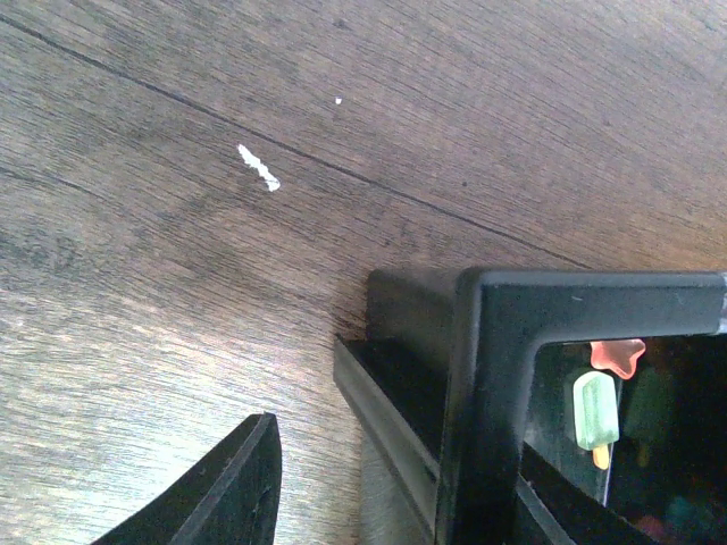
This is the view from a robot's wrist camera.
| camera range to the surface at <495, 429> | 6.4 cm |
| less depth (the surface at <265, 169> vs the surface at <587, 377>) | The surface at <265, 169> |
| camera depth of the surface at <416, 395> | 9.5 cm |
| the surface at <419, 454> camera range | 7.8 cm |
